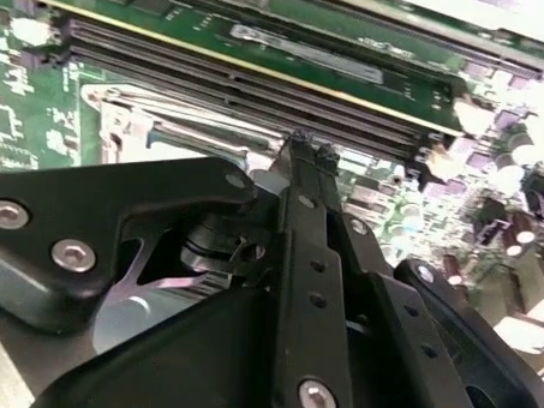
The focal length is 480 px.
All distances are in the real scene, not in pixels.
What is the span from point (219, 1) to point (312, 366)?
12.7cm

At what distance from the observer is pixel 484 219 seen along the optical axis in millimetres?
189

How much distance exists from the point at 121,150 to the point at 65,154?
0.110ft

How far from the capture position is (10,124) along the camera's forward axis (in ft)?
0.679

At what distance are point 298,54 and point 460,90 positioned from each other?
0.054 metres

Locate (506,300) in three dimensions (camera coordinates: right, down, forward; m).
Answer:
(0.096, 0.040, 0.195)

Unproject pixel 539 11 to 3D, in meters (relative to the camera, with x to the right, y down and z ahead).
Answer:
(0.044, -0.032, 0.078)

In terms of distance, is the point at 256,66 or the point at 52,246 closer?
the point at 52,246

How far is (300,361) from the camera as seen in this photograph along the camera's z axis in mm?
67

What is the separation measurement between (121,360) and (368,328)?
1.92 inches

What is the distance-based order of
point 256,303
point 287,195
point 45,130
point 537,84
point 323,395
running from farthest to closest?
point 45,130
point 537,84
point 287,195
point 256,303
point 323,395

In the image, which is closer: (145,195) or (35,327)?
(35,327)

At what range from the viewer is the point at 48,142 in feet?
0.690

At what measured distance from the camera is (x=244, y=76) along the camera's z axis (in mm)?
168

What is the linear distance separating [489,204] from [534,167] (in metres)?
0.022

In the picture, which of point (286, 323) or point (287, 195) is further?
point (287, 195)

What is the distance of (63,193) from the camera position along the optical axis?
0.081 metres

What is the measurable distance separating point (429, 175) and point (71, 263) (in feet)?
0.429

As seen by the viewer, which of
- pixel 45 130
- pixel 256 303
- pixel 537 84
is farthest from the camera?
pixel 45 130

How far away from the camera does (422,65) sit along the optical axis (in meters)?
0.158

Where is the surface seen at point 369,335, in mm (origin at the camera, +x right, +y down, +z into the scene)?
(18, 25, 91)

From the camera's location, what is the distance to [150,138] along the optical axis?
19.2 cm

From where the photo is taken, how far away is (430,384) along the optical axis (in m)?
0.074
